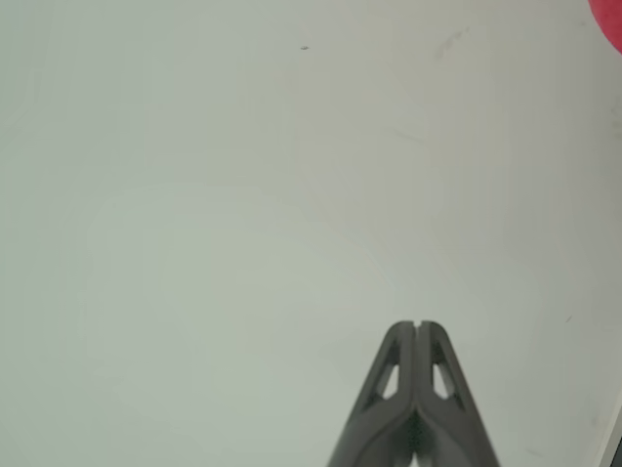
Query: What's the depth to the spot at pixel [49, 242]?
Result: ~749 millimetres
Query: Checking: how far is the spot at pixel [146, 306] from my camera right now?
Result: ~755 millimetres
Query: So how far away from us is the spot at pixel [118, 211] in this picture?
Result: ~717 millimetres
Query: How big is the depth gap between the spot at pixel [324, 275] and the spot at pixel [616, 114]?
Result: ~138 millimetres
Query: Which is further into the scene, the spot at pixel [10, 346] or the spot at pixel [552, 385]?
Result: the spot at pixel [10, 346]
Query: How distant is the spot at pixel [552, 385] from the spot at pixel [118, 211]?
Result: ~681 millimetres
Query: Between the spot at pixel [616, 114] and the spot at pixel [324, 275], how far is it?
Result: ~439 millimetres
